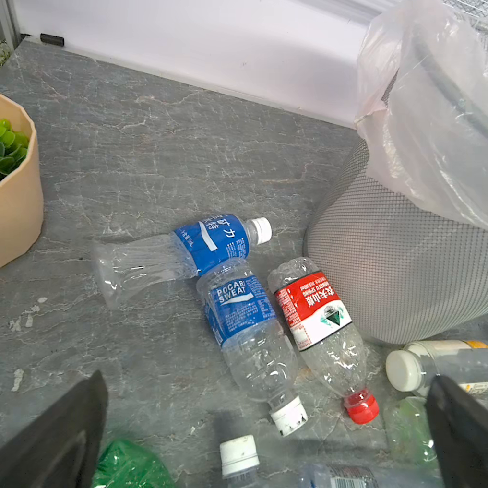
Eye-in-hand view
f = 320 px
Operator: To set a cup down as far from the bin at x=413, y=280 as possible, which side of the image should it go on, left or right? Answer in JSON.
Robot: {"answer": "left"}
Operator: Should someone behind the camera, looking the same way, grab the bin at x=413, y=280 with their left or right hand if they want to reach across their body? Answer in JSON.
Robot: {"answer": "left"}
